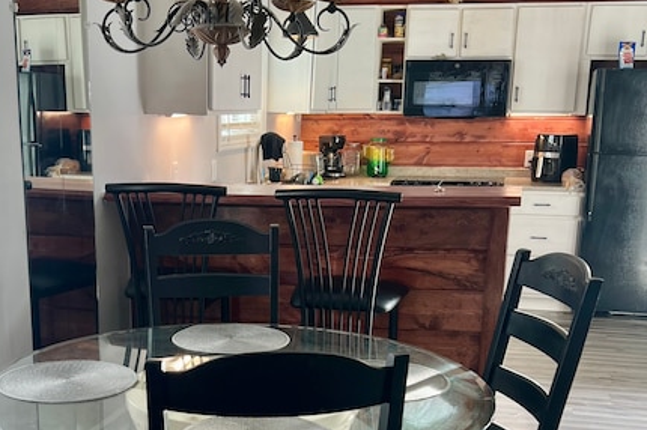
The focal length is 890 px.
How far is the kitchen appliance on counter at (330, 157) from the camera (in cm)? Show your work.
Edge pixels: (332, 135), (332, 179)
Real size ≈ 34.8 cm
Apparent size = 179 − 135 = 44 px
Depth = focal length × real size ÷ apparent size = 890 × 34.8 ÷ 44 = 703.9 cm
